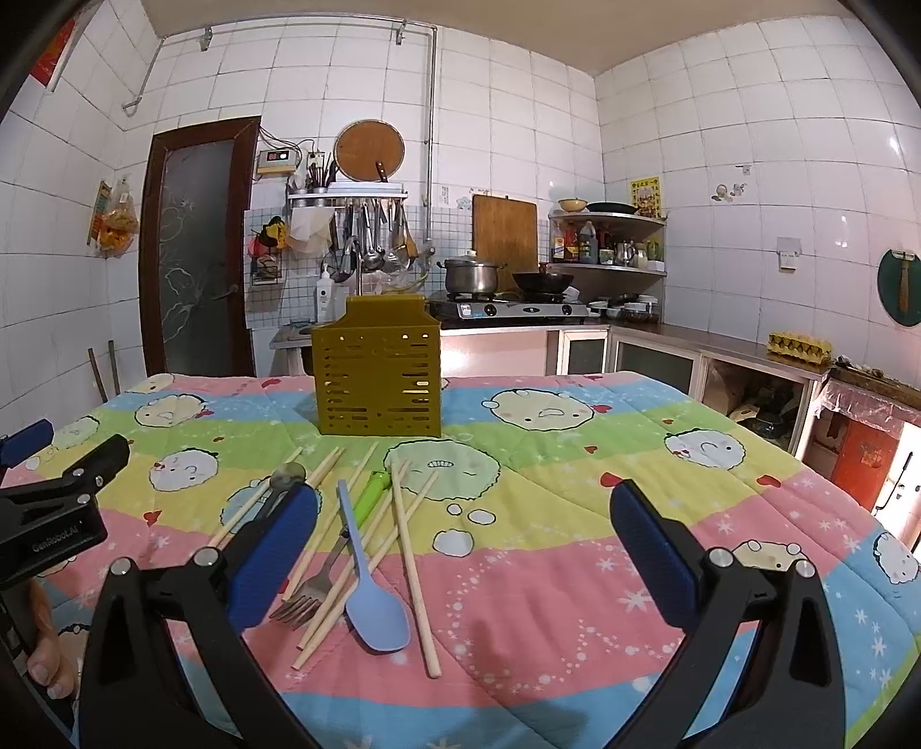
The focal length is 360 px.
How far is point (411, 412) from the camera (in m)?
0.409
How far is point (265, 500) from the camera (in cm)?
26.2
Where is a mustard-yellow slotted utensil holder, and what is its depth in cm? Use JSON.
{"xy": [377, 375], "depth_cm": 39.8}
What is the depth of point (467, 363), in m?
1.456
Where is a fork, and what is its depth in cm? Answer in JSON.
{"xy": [314, 587], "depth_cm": 17.9}
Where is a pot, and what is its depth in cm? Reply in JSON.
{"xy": [469, 276], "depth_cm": 151.1}
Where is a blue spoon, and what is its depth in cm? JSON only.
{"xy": [368, 593], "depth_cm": 17.5}
